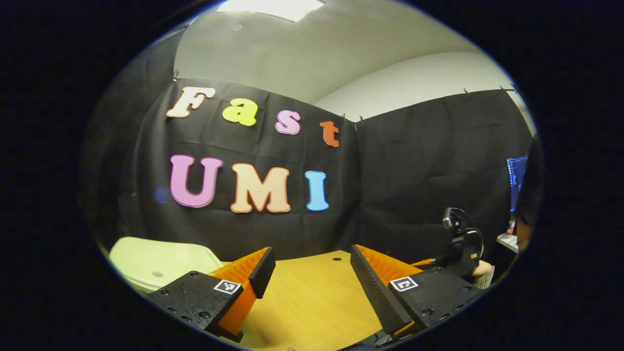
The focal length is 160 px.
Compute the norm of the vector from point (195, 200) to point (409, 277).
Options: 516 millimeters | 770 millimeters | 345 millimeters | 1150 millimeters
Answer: 770 millimeters
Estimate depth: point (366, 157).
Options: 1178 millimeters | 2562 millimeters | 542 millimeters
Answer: 1178 millimeters
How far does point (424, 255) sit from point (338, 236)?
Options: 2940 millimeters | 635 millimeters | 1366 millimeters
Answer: 635 millimeters
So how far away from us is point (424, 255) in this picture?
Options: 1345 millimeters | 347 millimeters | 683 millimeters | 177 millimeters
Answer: 683 millimeters
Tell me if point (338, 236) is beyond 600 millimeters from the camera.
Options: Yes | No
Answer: Yes
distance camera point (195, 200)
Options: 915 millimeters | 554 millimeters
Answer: 554 millimeters
